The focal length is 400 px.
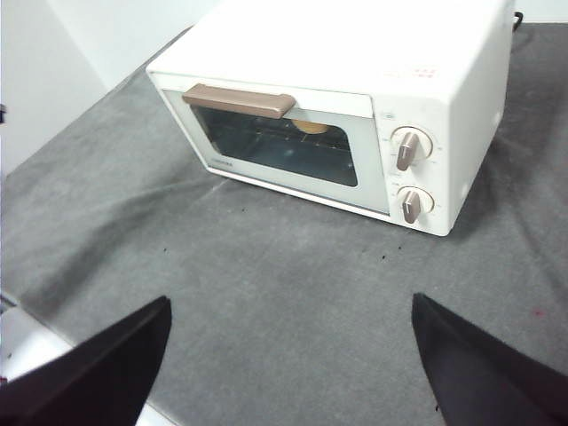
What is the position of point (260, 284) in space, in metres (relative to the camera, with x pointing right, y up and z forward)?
(-0.037, -0.088, 0.482)

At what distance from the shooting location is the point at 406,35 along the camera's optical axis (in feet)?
1.216

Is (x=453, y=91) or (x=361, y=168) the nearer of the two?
(x=453, y=91)

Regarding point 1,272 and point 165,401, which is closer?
point 165,401

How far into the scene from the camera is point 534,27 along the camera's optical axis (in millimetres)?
667

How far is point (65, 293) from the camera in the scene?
553 millimetres

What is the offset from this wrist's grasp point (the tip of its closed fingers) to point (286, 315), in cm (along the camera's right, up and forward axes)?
(-0.7, -8.6, 32.3)

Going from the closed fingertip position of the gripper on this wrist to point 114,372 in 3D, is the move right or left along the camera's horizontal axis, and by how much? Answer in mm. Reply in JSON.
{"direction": "left", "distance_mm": 40}

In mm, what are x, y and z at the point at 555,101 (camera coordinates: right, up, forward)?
(361, 151, 549)

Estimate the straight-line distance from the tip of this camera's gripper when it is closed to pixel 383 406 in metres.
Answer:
0.294

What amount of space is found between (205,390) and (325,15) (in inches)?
16.56

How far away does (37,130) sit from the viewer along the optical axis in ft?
4.372

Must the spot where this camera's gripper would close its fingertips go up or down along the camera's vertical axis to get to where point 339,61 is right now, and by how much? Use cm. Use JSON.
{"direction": "up", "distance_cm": 16.9}

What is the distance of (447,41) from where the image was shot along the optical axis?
1.142 feet

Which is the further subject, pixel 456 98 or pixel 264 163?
pixel 264 163

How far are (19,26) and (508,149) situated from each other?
138.8cm

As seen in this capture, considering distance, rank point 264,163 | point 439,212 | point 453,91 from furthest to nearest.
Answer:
point 264,163 → point 439,212 → point 453,91

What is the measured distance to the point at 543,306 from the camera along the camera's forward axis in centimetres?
38.3

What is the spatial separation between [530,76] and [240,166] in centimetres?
44.7

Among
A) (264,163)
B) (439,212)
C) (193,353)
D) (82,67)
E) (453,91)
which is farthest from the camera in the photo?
(82,67)

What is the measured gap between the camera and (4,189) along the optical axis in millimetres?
768

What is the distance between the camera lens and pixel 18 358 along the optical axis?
50.1 centimetres

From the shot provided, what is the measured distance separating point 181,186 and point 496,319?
473mm

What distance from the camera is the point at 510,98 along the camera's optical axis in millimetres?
575

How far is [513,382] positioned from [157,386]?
1.415 ft

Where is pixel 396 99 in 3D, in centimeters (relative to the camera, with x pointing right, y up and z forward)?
(8.5, 9.1, 32.6)

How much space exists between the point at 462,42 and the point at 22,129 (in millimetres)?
1393
